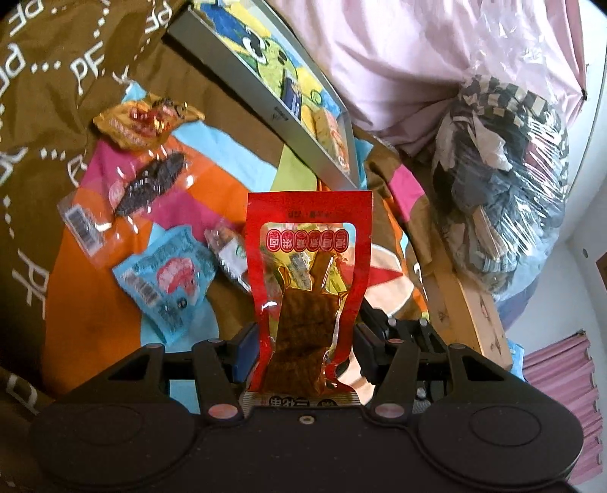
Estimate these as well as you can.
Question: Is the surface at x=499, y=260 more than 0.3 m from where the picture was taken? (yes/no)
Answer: yes

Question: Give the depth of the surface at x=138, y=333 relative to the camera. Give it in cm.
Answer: 15.3 cm

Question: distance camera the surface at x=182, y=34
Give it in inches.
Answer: 8.1 in

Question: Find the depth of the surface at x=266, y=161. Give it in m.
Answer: 0.318 m

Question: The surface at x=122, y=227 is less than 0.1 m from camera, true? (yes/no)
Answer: no

